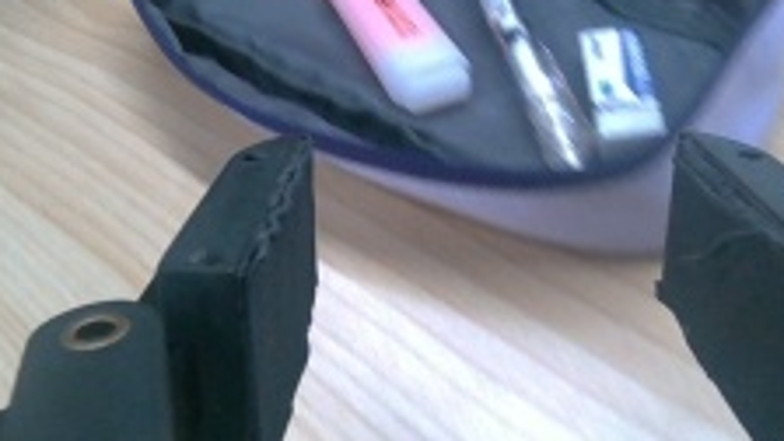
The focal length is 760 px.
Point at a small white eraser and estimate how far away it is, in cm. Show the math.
Location: (621, 71)
Edge pixels: (591, 89), (649, 78)
Size in pixels = √((649 − 591)² + (89 − 78)²) = 59 px
True size ≈ 1.7 cm
Depth = focal length × true size / size in pixels = 760 × 1.7 / 59 = 21.9 cm
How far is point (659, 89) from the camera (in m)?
0.221
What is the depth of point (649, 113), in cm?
20.3
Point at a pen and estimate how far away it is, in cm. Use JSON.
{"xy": [523, 54], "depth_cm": 23.0}
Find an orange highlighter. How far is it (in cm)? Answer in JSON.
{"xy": [376, 1], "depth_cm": 24.7}
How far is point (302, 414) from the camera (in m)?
0.177
